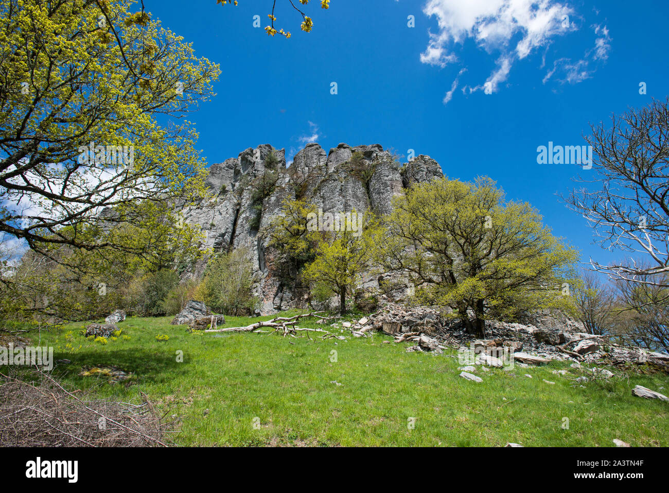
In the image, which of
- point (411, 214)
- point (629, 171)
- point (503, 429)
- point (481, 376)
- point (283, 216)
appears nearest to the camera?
point (503, 429)

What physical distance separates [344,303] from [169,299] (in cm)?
2420

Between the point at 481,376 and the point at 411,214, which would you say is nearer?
the point at 481,376

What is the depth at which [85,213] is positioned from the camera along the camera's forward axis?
27.7 feet

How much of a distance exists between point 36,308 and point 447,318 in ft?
64.5

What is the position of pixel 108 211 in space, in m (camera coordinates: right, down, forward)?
(-7.80, -1.19, 9.05)

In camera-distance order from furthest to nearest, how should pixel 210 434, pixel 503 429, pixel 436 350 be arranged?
pixel 436 350 → pixel 503 429 → pixel 210 434

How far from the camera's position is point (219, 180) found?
2245 inches

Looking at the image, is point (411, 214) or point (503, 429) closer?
point (503, 429)

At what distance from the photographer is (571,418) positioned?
6734 millimetres

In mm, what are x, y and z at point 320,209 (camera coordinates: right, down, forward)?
(-1987, -5324, 38188)

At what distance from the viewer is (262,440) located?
16.5 ft

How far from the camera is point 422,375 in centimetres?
979

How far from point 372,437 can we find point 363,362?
589 cm

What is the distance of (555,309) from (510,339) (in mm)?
5791

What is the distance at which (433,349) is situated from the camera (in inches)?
528

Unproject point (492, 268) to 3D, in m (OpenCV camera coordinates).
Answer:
(9.27, 1.27, 15.40)

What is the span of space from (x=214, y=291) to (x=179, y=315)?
12021 millimetres

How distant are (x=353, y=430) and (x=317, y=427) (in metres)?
0.78

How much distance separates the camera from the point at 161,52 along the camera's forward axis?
9344mm

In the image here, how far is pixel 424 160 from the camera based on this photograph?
4184 centimetres

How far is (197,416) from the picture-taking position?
5.80m

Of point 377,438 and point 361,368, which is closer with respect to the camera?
point 377,438
